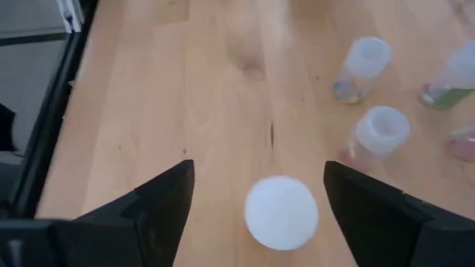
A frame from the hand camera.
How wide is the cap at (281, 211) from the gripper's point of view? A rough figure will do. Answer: My estimate is 45 mm.
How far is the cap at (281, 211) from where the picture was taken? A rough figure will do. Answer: About 146 mm.
